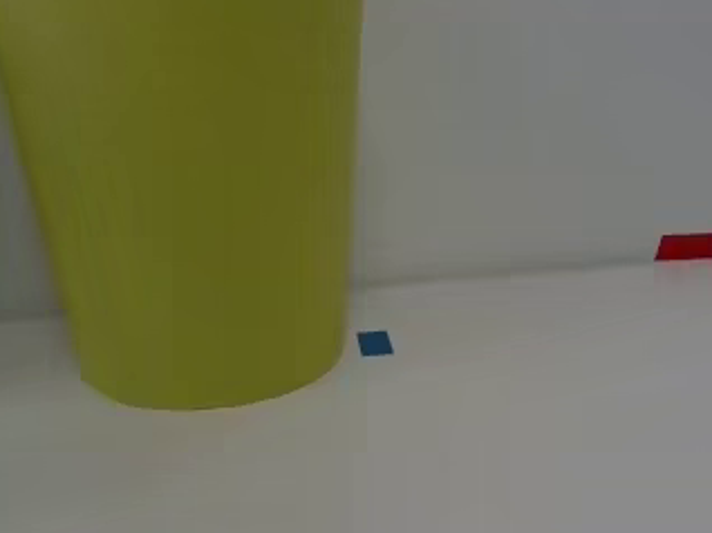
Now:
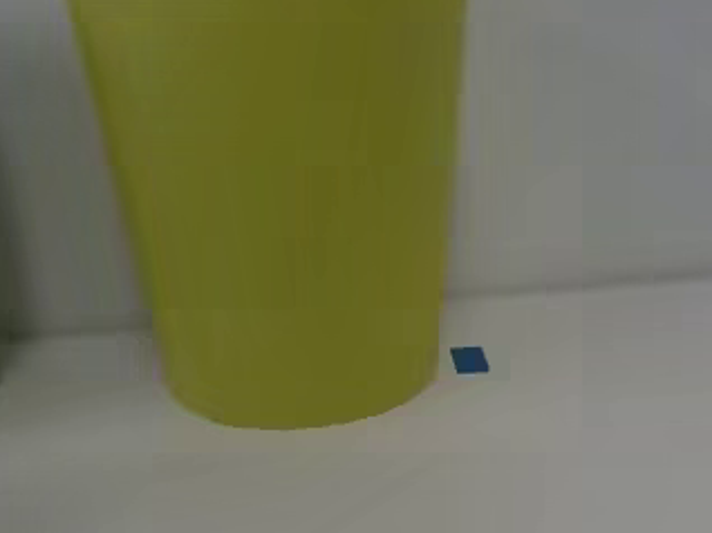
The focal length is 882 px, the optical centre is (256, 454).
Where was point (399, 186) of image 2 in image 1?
[300, 172]
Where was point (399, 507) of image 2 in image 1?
[301, 481]
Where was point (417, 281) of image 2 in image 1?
[320, 265]
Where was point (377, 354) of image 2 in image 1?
[282, 337]
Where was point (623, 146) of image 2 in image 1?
[520, 141]
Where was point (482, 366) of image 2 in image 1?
[387, 348]
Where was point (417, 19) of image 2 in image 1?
[313, 9]
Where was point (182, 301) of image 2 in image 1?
[90, 284]
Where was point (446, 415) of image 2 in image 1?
[350, 395]
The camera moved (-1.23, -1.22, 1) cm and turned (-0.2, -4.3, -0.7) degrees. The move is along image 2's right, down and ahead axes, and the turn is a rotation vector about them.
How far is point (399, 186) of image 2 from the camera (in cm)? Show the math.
Match in image 1: (300, 172)
Lens distortion: small
With the camera's turn undone = (300, 172) rotated by (0.2, 4.3, 0.7) degrees = (370, 168)
Disparity in x = 370 - 399 = -29 px
Pixels from centre = 370 - 256 = 114 px
Depth = (focal length * move right - pixels from centre * move ahead) / disparity = (882 * (-1.23) - 114 * 1) / (-29) = (-1084.86 - 114) / (-29) = -1198.86 / (-29) = 41.3 cm
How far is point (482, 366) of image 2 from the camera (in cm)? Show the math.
Match in image 1: (387, 348)
Lens distortion: small
With the camera's turn undone = (387, 348) rotated by (0.2, 4.3, 0.7) degrees = (457, 345)
Disparity in x = 457 - 482 = -25 px
Pixels from centre = 457 - 256 = 201 px
Depth = (focal length * move right - pixels from centre * move ahead) / disparity = (882 * (-1.23) - 201 * 1) / (-25) = (-1084.86 - 201) / (-25) = -1285.86 / (-25) = 51.4 cm
